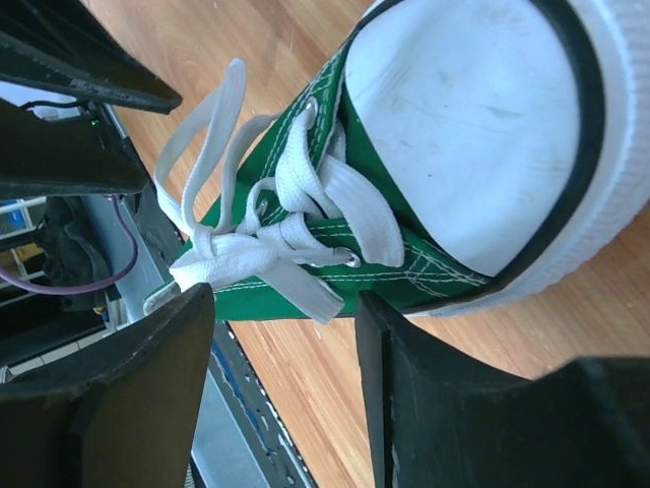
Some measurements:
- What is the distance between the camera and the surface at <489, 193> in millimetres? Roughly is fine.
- around 95 mm
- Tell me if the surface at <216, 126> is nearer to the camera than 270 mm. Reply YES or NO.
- YES
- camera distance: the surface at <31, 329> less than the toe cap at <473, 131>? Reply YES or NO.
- NO
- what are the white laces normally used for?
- fastening a shoe
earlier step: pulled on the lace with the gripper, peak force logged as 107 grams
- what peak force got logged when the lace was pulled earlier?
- the peak force logged was 107 grams.
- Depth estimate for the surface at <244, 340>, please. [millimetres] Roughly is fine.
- around 373 mm
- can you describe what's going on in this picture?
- a green canvas sneaker with white laces and a white rubber toe sits on a wood-look surface. dark gripper fingers reach in from the edges around the laces, which are tied. there's a purple cable and some dark clutter off to the left.
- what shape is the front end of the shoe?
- rounded
